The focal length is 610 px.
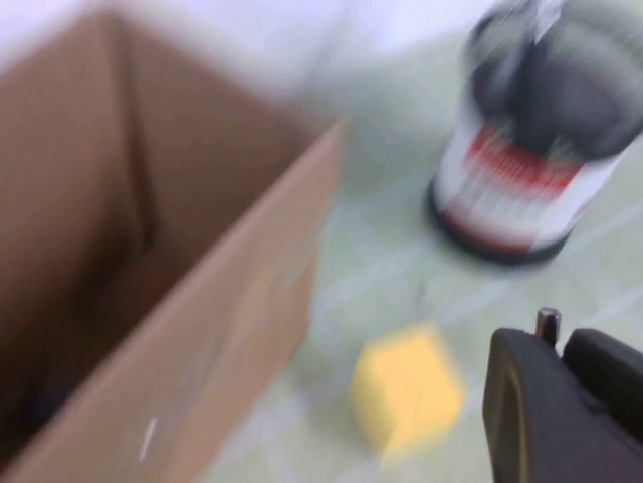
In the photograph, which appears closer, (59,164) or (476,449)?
(59,164)

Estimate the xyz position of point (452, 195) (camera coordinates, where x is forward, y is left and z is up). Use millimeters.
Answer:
(334, -74, 32)

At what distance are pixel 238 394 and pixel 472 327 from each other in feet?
0.44

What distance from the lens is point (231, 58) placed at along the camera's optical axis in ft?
1.15

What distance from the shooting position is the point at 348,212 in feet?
1.21

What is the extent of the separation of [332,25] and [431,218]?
0.13 m

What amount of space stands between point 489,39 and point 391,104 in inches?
4.76

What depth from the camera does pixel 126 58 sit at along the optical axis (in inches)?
9.05

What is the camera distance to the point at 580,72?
29.8 cm

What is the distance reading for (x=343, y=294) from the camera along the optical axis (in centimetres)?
33.6

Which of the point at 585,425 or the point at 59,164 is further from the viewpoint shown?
the point at 59,164

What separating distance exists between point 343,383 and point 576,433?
9.34 inches

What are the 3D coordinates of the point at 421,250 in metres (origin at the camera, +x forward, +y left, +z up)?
(0.355, -0.060, 0.003)

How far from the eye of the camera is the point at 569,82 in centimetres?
29.5

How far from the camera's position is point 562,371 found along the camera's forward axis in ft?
0.30

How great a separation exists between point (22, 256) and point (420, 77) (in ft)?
0.97

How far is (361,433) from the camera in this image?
29.2cm

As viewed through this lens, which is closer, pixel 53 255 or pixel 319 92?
pixel 53 255

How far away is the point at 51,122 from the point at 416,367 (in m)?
0.18

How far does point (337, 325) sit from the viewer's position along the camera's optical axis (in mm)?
325

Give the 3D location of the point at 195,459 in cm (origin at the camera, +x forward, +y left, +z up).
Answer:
(25.4, 5.1, -8.5)

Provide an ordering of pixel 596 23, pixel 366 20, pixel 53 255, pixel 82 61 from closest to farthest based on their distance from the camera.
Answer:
pixel 82 61 < pixel 53 255 < pixel 596 23 < pixel 366 20

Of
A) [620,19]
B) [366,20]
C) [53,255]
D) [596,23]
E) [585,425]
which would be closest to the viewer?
[585,425]
